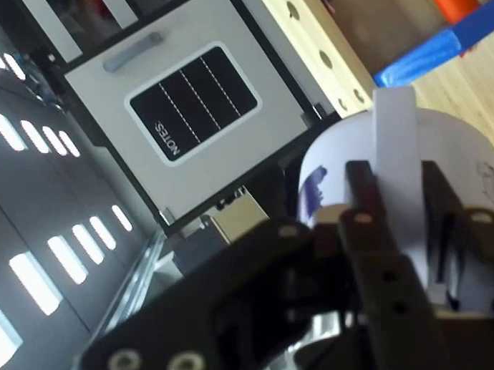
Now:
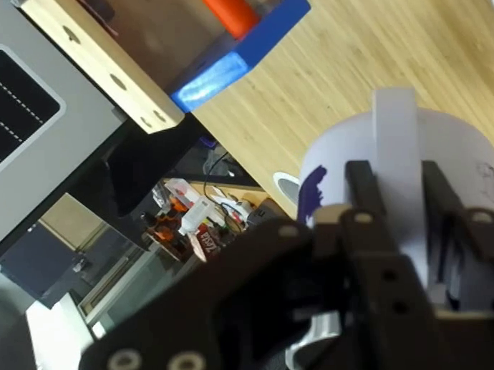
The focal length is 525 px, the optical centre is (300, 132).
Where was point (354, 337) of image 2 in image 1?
on the gripper
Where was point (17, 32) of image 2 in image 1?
[233, 33]
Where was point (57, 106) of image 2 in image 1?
[255, 103]
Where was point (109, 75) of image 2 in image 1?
[318, 52]
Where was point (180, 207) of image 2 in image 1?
hidden
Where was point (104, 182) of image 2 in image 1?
[278, 186]
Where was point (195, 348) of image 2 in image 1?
on the gripper
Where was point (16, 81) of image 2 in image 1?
[226, 76]
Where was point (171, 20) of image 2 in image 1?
[383, 12]
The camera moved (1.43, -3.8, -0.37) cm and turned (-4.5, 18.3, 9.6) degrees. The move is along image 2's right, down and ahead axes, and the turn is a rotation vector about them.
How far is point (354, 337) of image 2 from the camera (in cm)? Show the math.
Match in image 1: it moves with the camera, so can't triangulate
Estimated depth ≈ 9.1 cm
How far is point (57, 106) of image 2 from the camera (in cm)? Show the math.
Match in image 1: (255, 103)
Lens distortion: small
Without the rotation = (255, 103) rotated by (4.5, -18.3, -9.6) degrees = (66, 81)
Parallax in y = 81 - 106 = -25 px
Pixels from centre = 81 - 132 = -51 px
Depth = (focal length · move down - pixels from centre · move ahead) / parallax = (525 · (-3.8) - (-51) · (-0.37)) / (-25) = (-1995 - 18.87) / (-25) = -2013.87 / (-25) = 80.6 cm
